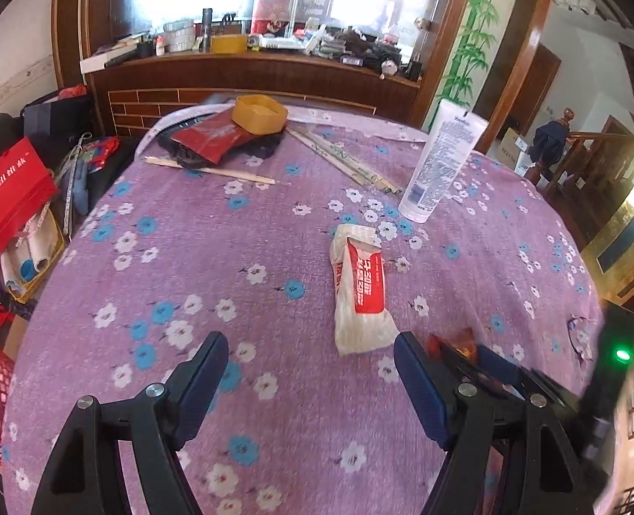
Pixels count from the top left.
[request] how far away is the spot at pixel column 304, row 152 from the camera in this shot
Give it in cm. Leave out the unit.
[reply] 38.7
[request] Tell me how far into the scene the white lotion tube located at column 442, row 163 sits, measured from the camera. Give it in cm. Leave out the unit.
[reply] 26.8
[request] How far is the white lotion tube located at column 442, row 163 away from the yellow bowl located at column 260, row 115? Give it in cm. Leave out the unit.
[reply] 23.4
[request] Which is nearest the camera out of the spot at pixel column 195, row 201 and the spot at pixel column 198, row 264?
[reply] spot at pixel column 198, row 264
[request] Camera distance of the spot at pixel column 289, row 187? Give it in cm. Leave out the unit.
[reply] 32.7
